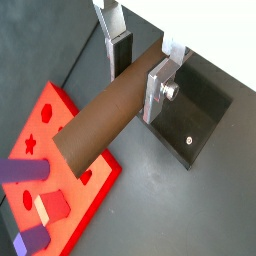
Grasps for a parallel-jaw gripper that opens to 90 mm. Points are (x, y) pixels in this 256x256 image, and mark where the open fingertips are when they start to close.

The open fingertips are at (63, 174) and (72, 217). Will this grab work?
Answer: No

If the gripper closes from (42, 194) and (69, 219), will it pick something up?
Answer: Yes

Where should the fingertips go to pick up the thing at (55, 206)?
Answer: [[44, 192], [67, 218]]

